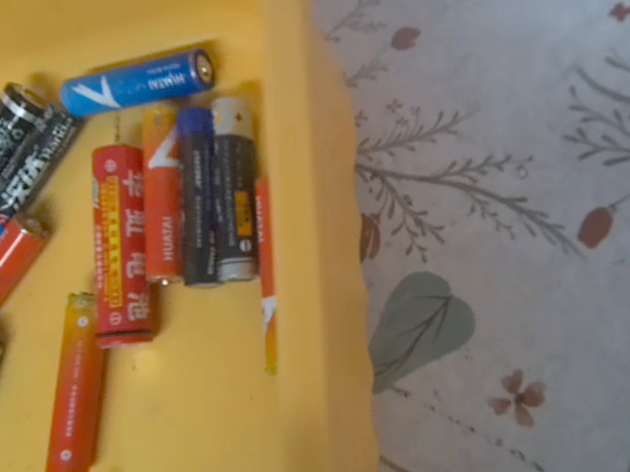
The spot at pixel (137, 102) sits 149 mm from the camera.
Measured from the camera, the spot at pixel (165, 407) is 139 mm away.
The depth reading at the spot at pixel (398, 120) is 131 mm.
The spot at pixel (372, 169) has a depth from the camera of 132 mm.
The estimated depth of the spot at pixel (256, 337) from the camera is 133 mm.
